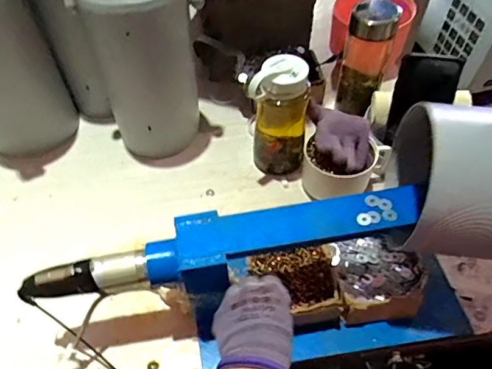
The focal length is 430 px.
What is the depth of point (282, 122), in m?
0.648
